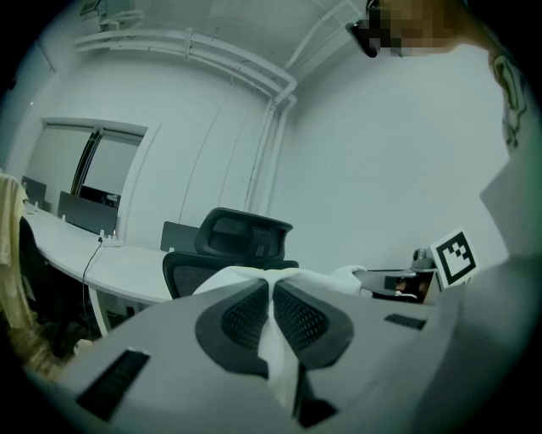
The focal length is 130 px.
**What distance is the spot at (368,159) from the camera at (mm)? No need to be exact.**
About 713 millimeters.

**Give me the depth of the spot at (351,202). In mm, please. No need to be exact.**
About 796 millimeters.

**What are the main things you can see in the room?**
Desks, office chairs, a window, pipes, a marker card, a person

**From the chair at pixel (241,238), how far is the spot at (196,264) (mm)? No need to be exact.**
About 159 millimeters.

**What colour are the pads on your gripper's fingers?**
Black

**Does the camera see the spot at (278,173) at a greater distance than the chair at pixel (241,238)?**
Yes.

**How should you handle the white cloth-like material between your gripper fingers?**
Grip it gently and avoid snagging it

